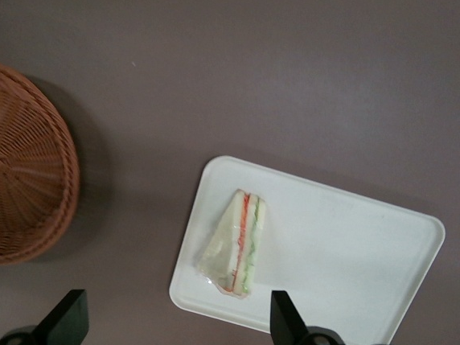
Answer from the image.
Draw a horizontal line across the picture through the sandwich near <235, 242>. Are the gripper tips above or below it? Below.
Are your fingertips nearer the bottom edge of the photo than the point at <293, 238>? Yes.
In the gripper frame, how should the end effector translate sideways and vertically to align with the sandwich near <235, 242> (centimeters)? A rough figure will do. Right 6 centimeters, down 7 centimeters.
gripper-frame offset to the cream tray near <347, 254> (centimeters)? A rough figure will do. Right 24 centimeters, down 10 centimeters, forward 31 centimeters.
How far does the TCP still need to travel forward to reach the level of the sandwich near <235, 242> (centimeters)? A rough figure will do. 30 centimeters.
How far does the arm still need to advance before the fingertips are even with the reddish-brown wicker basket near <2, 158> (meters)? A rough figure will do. 0.31 meters.
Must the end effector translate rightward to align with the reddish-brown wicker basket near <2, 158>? No.
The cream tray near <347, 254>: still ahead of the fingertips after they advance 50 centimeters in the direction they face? No.
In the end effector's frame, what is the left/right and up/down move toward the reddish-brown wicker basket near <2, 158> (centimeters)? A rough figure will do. Left 29 centimeters, up 6 centimeters.
